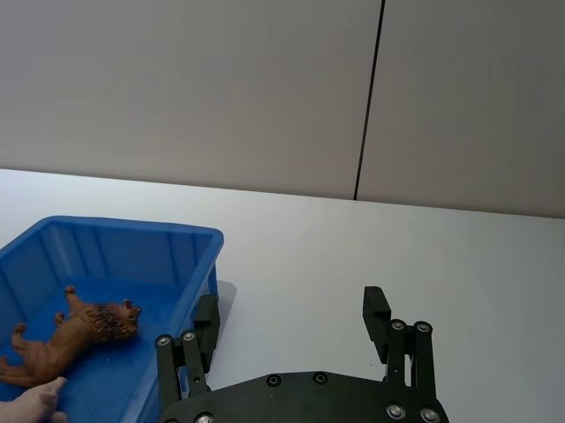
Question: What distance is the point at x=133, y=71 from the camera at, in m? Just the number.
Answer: 0.488

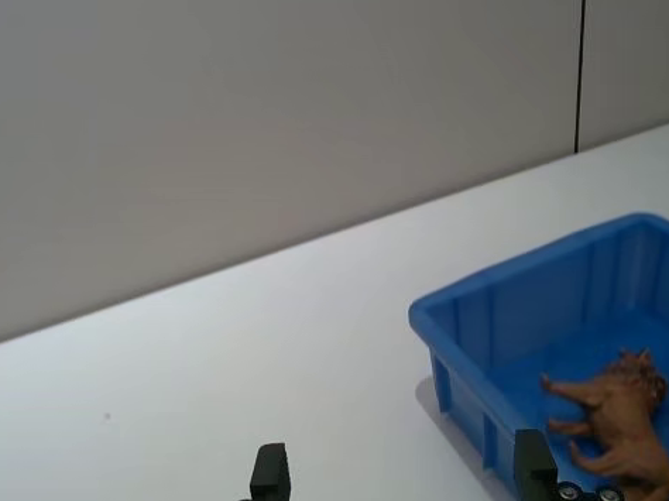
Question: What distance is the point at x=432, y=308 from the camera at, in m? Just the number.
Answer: 0.297

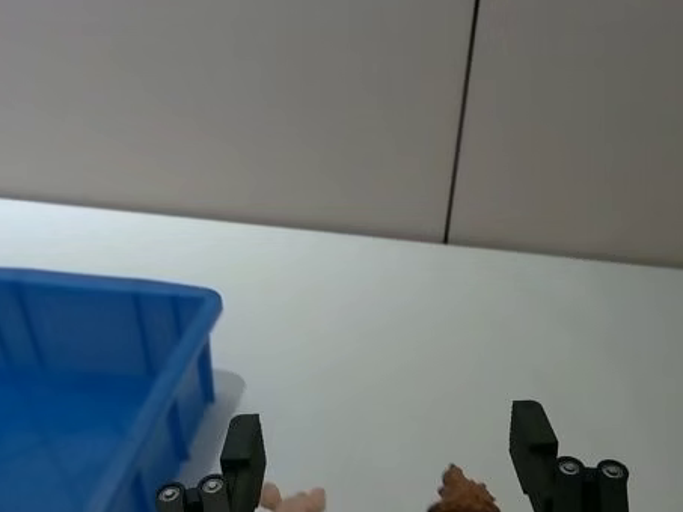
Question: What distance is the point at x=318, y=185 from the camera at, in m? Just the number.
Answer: 0.563

